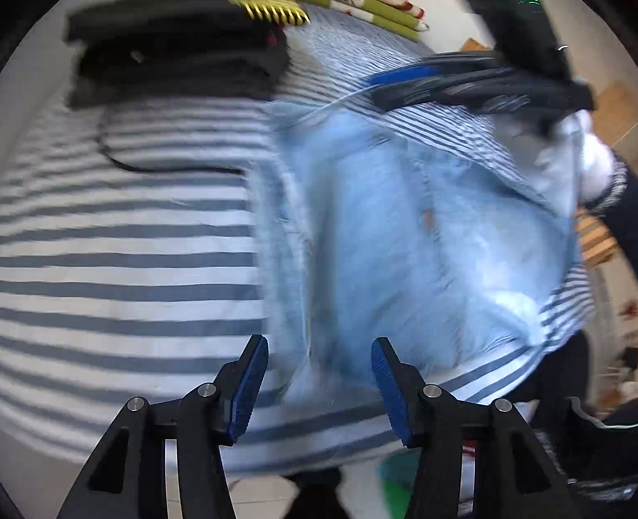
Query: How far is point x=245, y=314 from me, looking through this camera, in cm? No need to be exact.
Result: about 15 centimetres
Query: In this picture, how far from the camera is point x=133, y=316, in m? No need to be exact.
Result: about 0.13 metres
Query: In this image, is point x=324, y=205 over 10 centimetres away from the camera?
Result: yes
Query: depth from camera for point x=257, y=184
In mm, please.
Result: about 193 millimetres
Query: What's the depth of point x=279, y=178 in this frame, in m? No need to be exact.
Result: about 0.20 metres
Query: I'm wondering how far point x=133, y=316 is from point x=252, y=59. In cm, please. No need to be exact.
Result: about 26 centimetres
